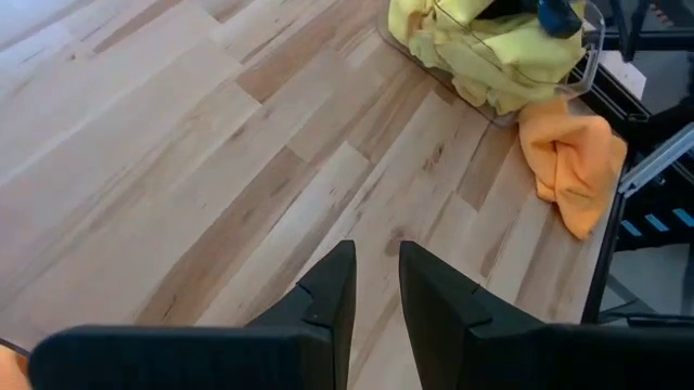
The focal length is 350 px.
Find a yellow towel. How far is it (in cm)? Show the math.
Location: (506, 63)
Edges: (388, 18), (559, 80)
Span in pixels = √((559 − 388)² + (80 − 18)²) = 182 px
Real span ≈ 20.9 cm
Distance = focal length × real span / span in pixels = 350 × 20.9 / 182 = 40.2 cm
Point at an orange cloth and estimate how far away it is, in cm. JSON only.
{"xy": [575, 152], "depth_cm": 44.0}
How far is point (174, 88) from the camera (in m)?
0.333
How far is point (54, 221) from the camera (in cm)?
27.0
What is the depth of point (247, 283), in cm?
30.7
